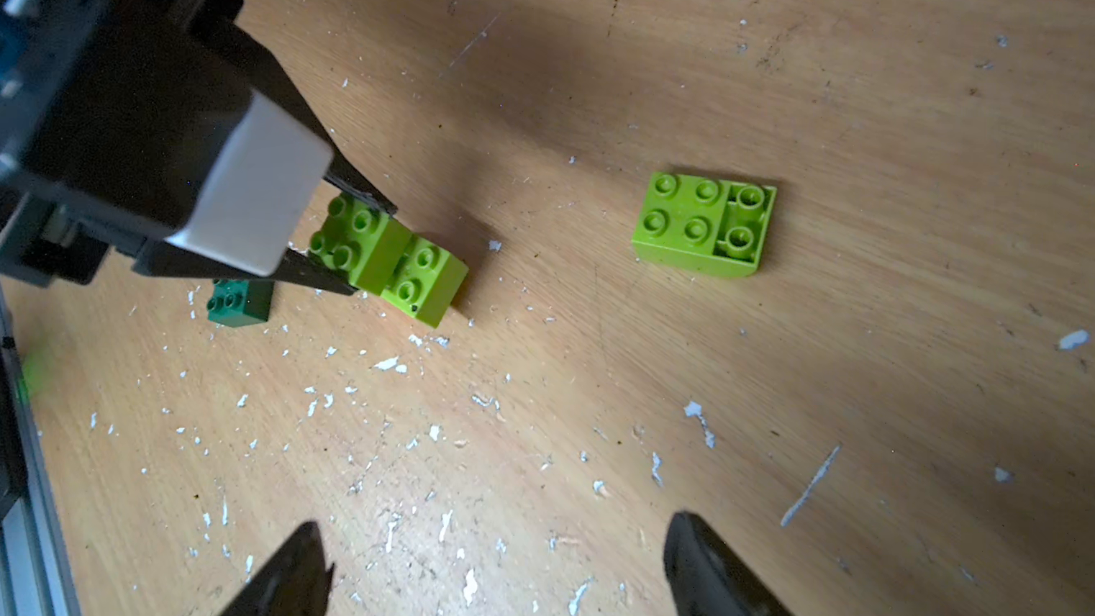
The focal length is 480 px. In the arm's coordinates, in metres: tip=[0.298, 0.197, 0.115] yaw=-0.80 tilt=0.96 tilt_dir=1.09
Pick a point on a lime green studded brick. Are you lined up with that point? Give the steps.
Lime green studded brick: at (701, 226)
Going straight down, the gripper lands at: (606, 526)
Error right in the picture ~ 0.051 m
Error up in the picture ~ 0.101 m
Picture right, in the arm's axes = (cos(yaw), sin(yaw)) = (cos(-0.80), sin(-0.80)) = (0.697, -0.717)
Picture up, in the arm's axes = (-sin(yaw), cos(yaw)) = (0.717, 0.697)
Move = error right * picture right + error up * picture up = 0.051 * (0.697, -0.717) + 0.101 * (0.717, 0.697) = (0.108, 0.034) m
Goal = tip + move = (0.298, 0.197) + (0.108, 0.034) = (0.406, 0.231) m
Distance to move = sqrt(0.108**2 + 0.034**2) = 0.113 m
Lined up (within 0.02 m)? 0.113 >= 0.02, so no
